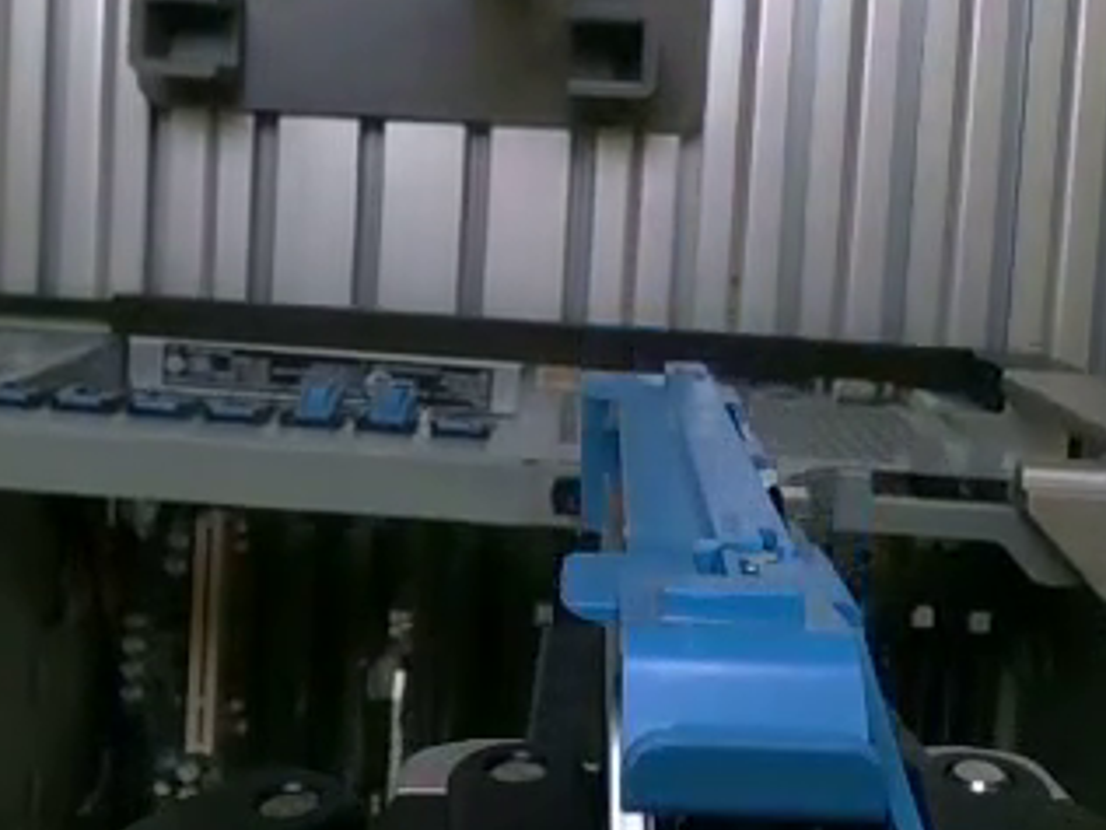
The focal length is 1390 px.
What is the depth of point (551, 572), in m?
0.51
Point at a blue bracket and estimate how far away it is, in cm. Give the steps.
Pixel: (757, 723)
Endpoints: (619, 739), (881, 692)
Size in pixels = √((881 - 619)² + (739 - 692)²) = 266 px
Physical size ≈ 2.2 cm
Distance from the camera = focal length · physical size / size in pixels = 1390 · 2.2 / 266 = 11.5 cm
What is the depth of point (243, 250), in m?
0.51
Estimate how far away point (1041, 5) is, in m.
0.51
